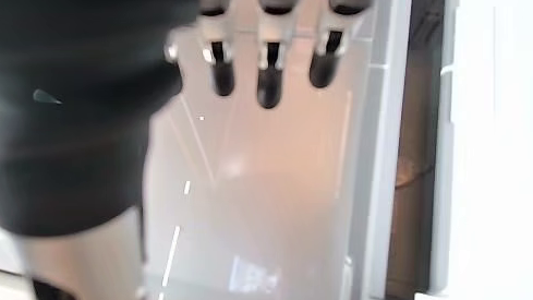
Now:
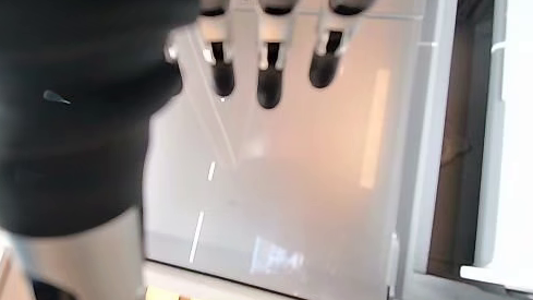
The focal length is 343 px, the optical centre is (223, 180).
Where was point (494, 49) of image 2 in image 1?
[443, 72]
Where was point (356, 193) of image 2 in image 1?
[310, 217]
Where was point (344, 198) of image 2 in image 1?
[298, 221]
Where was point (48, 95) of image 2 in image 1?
on the gripper
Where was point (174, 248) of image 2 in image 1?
hidden
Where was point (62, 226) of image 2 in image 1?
on the gripper
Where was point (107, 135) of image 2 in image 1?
on the gripper
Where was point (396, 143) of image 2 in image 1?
[349, 165]
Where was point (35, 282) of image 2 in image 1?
on the gripper
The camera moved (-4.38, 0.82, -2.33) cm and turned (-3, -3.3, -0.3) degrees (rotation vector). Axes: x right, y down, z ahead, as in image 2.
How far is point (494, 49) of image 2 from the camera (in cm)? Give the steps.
In image 1: (443, 72)
Lens distortion: small
Corrected for the turn = (443, 72) rotated by (3, 3.3, 0.3) degrees = (477, 48)
Parallax in x = 477 - 494 = -17 px
Pixels from centre = 477 - 223 = 254 px
Depth = (focal length * move right - pixels from centre * move ahead) / parallax = (343 * (-4.38) - 254 * (-2.33)) / (-17) = (-1502.34 - (-591.82)) / (-17) = -910.52 / (-17) = 53.6 cm
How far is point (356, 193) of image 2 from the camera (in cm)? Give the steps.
In image 1: (310, 217)
Lens distortion: small
Corrected for the turn = (310, 217) rotated by (3, 3.3, 0.3) degrees = (331, 200)
Parallax in x = 331 - 356 = -25 px
Pixels from centre = 331 - 223 = 108 px
Depth = (focal length * move right - pixels from centre * move ahead) / parallax = (343 * (-4.38) - 108 * (-2.33)) / (-25) = (-1502.34 - (-251.64)) / (-25) = -1250.7 / (-25) = 50.0 cm
